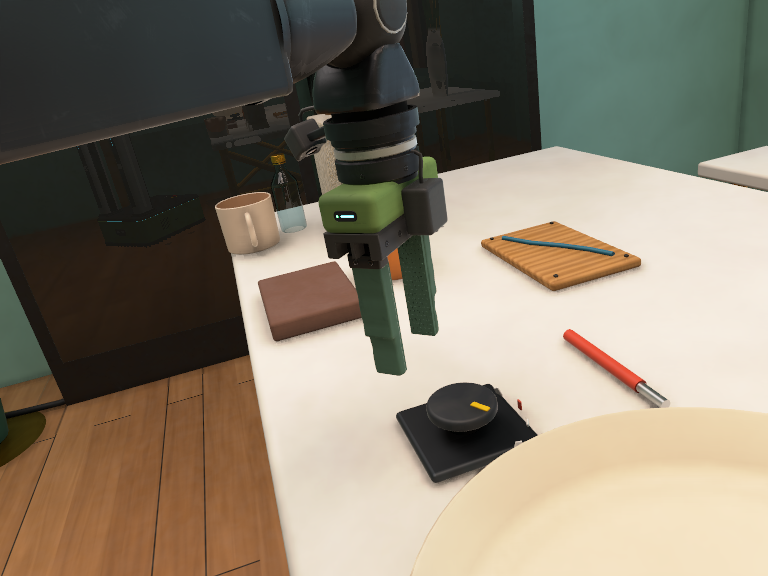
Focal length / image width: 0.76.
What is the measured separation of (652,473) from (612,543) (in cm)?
6.7

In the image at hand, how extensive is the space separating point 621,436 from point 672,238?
0.54 metres

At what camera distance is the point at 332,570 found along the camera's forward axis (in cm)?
42.5

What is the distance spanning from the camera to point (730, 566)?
0.36 m

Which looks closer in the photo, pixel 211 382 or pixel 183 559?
pixel 183 559

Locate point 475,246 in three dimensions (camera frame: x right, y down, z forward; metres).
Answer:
(0.153, -0.069, 0.982)

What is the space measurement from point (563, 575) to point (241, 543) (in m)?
1.29

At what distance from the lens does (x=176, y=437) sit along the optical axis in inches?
76.98

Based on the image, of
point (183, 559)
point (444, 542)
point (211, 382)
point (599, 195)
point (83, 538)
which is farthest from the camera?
point (211, 382)

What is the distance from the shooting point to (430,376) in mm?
640

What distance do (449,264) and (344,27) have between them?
603mm

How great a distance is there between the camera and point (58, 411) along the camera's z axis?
2243 mm

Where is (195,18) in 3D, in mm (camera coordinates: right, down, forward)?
(-88, -126, 274)

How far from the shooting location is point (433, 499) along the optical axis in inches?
18.63

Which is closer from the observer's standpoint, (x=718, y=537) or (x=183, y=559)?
(x=718, y=537)

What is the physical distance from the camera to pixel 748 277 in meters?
0.73

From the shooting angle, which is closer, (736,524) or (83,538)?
(736,524)

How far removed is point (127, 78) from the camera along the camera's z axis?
253 mm

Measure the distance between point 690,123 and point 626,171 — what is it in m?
2.19

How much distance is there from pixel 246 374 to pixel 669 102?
2.46 m

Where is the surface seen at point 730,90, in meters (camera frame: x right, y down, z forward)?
(1.804, -1.028, 3.053)

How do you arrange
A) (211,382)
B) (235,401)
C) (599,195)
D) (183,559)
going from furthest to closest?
(211,382) > (235,401) > (183,559) > (599,195)

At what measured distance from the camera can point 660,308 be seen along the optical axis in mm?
694
